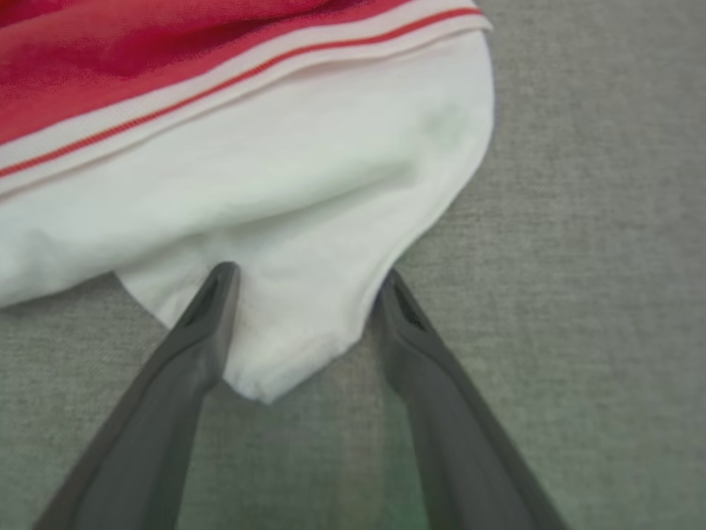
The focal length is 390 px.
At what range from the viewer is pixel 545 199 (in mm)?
102

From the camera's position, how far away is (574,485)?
87mm

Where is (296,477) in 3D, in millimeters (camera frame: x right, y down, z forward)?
(-12, 45, 82)

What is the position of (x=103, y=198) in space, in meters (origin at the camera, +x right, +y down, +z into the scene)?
(-0.055, -0.015, 0.079)

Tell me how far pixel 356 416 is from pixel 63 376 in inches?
2.66

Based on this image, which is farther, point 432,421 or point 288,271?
point 288,271

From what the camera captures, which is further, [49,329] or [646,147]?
[646,147]

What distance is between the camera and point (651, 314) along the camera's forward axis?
0.097 m

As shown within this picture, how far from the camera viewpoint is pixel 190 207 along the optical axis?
0.081 meters

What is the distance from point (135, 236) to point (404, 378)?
0.065m

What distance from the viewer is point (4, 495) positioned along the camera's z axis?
75 mm

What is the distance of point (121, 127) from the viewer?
87 mm

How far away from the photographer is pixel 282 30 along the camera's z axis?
0.097m

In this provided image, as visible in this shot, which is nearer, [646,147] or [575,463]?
[575,463]

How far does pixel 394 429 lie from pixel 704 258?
8.8 centimetres

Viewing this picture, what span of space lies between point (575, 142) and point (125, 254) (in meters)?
0.117

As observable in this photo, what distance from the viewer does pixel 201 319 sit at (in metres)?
0.080

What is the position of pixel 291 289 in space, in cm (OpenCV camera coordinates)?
(-1.5, 0.6, 9.4)

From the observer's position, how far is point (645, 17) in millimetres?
124

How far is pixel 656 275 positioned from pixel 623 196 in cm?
2.1
